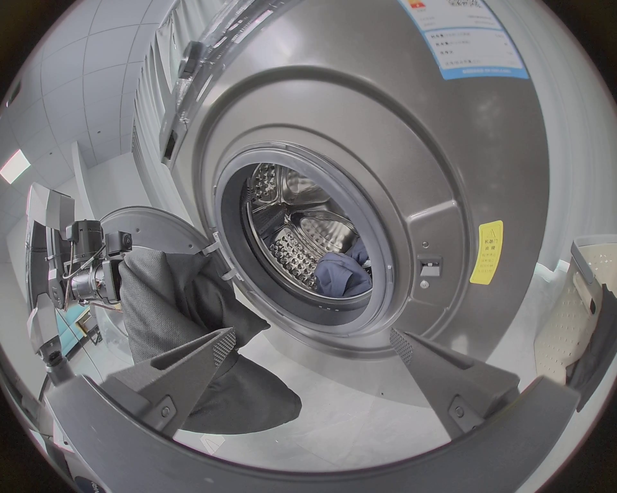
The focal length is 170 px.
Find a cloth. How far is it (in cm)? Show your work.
Position in the image: (341, 276)
Edge pixels: (314, 275), (361, 266)
Apparent span = √((361 - 314)² + (275 - 266)²) = 48 px
True span ≈ 10.3 cm
Depth = focal length · true span / apparent span = 170 · 10.3 / 48 = 36.5 cm
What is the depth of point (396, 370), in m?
0.225
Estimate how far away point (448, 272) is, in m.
0.115
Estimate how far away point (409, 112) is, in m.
0.077
